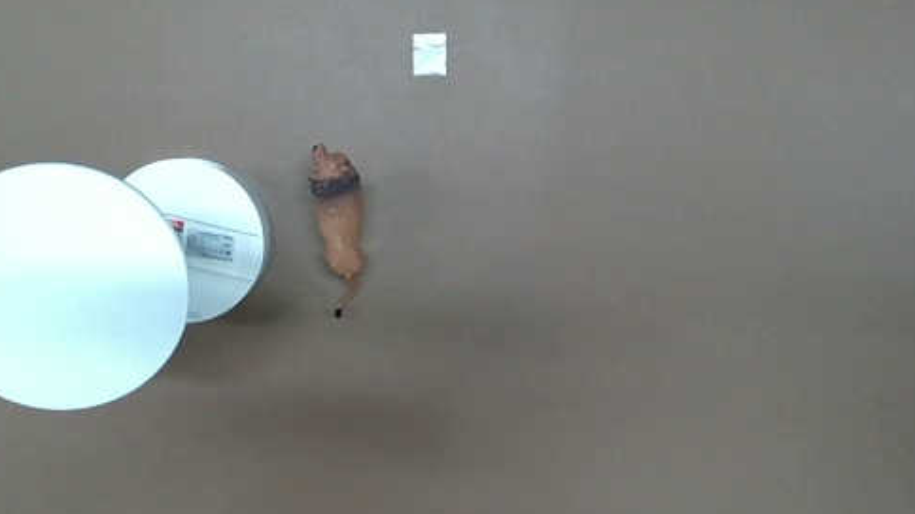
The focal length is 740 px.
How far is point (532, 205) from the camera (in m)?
0.548
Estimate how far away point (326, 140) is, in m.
0.542
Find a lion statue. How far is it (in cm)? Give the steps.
Pixel: (339, 214)
Edge pixels: (318, 232), (362, 224)
Span in pixels = √((362 - 318)² + (232 - 224)²) = 45 px
Real span ≈ 3.1 cm
Distance = focal length · real span / span in pixels = 740 · 3.1 / 45 = 51.0 cm
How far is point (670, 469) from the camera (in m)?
0.581
